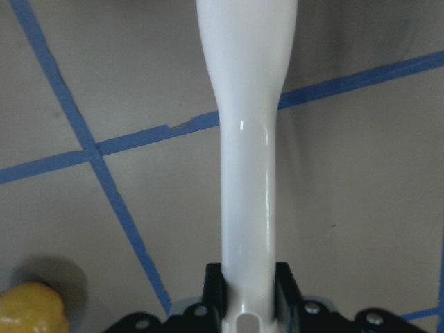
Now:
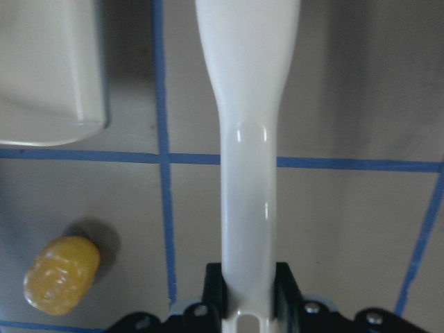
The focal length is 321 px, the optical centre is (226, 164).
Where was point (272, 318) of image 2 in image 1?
moved
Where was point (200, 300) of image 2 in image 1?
on the gripper
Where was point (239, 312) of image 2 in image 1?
moved
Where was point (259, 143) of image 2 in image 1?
moved
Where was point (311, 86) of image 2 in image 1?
out of view
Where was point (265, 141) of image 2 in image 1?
moved
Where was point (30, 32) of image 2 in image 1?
out of view
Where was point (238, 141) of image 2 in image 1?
moved
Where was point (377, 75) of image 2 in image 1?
out of view
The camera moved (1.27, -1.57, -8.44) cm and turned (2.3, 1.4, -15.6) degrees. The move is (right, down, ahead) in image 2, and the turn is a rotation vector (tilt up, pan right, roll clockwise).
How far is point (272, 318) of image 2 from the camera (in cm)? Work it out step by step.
Match in image 1: it moved, so can't triangulate
Estimated depth ≈ 13.9 cm
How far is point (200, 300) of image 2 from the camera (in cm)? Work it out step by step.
Match in image 1: it moves with the camera, so can't triangulate
Estimated depth ≈ 12.3 cm
